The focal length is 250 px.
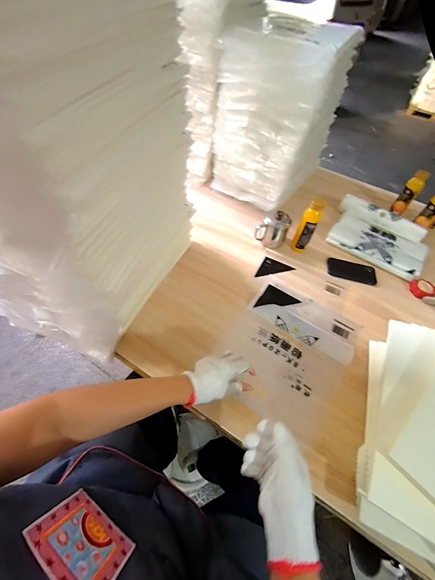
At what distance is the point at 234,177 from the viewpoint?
90.1cm

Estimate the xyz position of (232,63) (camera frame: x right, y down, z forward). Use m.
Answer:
(0.037, -0.560, 0.628)

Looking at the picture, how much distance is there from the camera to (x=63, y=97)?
24.8cm

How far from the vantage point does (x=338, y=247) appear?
822mm

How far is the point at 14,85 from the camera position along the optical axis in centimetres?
20.3

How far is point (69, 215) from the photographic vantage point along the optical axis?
0.30 m

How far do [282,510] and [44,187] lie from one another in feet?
1.48

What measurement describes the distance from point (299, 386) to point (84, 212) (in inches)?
20.78

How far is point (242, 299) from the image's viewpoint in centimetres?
68.1

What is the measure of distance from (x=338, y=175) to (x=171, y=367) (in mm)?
1040

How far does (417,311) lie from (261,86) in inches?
29.02

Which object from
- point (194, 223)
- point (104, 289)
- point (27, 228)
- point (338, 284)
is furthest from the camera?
point (194, 223)

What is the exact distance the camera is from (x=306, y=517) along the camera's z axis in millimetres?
287

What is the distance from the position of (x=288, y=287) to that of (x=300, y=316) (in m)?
0.10

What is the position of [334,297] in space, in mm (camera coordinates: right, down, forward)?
(329, 20, 718)

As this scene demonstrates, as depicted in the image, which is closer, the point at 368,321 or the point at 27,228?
the point at 27,228

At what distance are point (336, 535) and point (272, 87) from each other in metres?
1.61

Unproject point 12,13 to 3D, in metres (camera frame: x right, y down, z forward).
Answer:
(-0.148, -0.200, 0.184)

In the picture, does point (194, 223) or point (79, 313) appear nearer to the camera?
point (79, 313)

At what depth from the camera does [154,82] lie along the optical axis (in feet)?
1.25

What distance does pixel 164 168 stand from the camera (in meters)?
0.49

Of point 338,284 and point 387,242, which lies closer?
point 338,284

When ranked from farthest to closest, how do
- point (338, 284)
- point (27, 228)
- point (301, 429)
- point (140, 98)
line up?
point (338, 284) > point (301, 429) > point (140, 98) > point (27, 228)
